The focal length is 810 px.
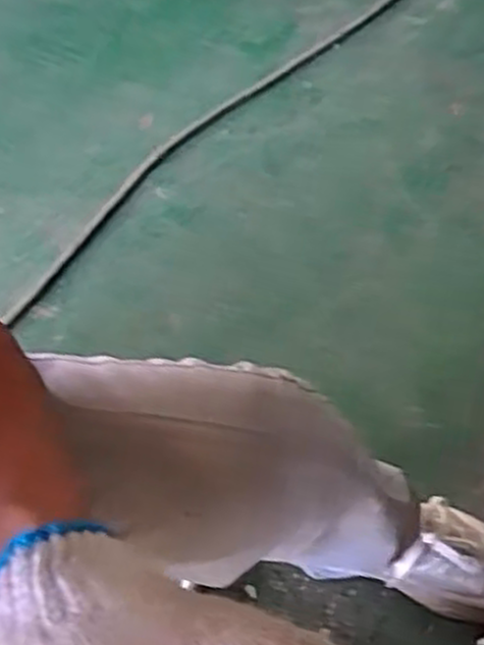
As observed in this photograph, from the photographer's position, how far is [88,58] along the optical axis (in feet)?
3.747

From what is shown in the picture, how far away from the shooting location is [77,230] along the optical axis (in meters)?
1.021

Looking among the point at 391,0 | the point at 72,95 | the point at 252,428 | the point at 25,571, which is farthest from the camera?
the point at 391,0

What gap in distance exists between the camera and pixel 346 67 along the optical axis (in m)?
1.190

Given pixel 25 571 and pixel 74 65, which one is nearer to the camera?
pixel 25 571

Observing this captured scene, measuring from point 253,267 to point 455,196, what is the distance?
0.291m

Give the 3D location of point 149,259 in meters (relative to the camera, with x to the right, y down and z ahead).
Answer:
(-0.116, -0.079, 1.020)

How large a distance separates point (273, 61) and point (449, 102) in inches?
10.24

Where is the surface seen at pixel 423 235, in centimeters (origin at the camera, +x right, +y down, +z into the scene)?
(23.4, -11.1, 105.8)

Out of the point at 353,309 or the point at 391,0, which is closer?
the point at 353,309

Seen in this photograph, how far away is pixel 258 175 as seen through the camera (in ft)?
3.532

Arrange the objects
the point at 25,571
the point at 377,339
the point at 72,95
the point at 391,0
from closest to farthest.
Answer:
the point at 25,571 < the point at 377,339 < the point at 72,95 < the point at 391,0

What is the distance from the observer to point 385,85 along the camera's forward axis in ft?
3.894

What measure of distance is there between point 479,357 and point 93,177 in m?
0.536

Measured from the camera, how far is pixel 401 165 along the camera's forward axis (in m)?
1.093

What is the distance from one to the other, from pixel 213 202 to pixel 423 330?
0.312 m

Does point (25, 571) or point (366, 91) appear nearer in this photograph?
point (25, 571)

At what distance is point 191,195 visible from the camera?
3.462 feet

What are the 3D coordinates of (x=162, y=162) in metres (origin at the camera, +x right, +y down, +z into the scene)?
(-0.103, -0.207, 1.065)

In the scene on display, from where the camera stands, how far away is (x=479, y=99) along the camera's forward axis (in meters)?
1.191

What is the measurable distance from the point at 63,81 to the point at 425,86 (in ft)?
1.676

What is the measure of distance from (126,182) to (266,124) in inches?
8.32

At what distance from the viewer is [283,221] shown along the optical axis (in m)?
1.054
